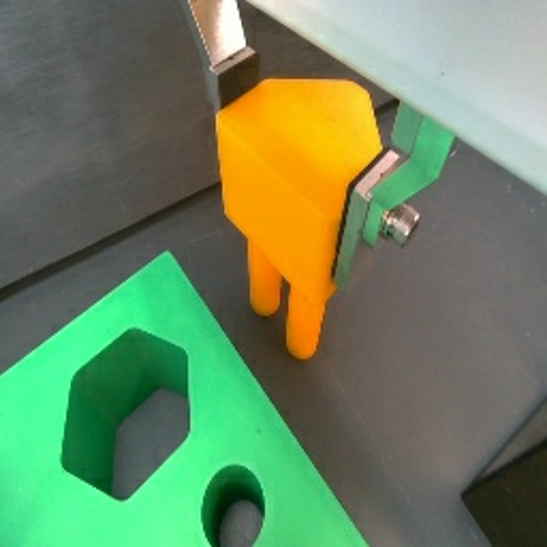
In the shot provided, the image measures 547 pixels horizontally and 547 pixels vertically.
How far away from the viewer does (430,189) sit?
264 mm

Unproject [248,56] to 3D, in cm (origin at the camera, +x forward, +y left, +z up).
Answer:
(13.8, 0.8, 6.8)

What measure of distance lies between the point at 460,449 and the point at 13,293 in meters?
0.277

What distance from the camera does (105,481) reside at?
0.518 ft

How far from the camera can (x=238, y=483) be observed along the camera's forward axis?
0.456 ft

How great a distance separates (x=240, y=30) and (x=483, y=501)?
187 millimetres

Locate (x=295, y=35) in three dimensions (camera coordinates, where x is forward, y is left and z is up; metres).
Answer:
(0.264, -0.023, 0.144)

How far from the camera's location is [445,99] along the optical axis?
0.065 m

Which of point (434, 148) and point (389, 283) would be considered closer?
point (434, 148)

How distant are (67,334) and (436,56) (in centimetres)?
15.6

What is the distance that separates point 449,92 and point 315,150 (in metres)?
0.065

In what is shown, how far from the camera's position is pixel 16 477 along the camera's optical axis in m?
0.120

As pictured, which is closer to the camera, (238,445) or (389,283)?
(238,445)

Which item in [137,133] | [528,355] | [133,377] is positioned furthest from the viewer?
[137,133]

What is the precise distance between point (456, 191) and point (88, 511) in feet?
0.921

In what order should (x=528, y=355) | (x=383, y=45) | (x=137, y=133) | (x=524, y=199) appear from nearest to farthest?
1. (x=383, y=45)
2. (x=528, y=355)
3. (x=137, y=133)
4. (x=524, y=199)

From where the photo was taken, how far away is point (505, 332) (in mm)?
204

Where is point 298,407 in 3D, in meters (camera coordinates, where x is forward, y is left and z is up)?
(0.183, -0.017, -0.054)

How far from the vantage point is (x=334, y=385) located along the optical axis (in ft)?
0.620

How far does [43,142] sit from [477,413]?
286 mm

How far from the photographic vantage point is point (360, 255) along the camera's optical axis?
117 mm

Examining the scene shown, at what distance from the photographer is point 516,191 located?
0.262m

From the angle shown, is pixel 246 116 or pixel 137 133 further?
pixel 137 133
